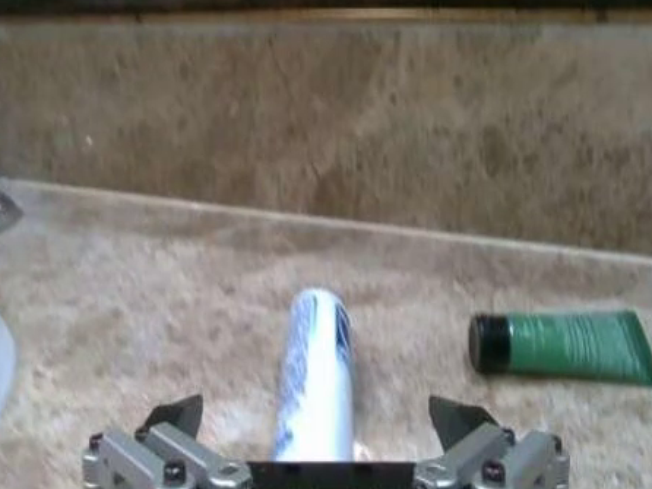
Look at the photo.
- Roughly how long would you say the green tube is?
Options: 5.7 cm | 1.8 cm | 10.3 cm | 3.2 cm
- 10.3 cm
